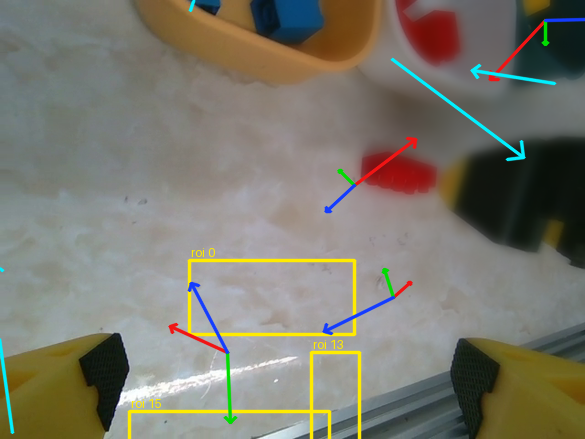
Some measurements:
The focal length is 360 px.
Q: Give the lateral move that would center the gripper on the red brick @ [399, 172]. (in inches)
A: right 3.6 in
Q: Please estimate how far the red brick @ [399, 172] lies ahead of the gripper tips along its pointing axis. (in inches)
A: approx. 8.7 in
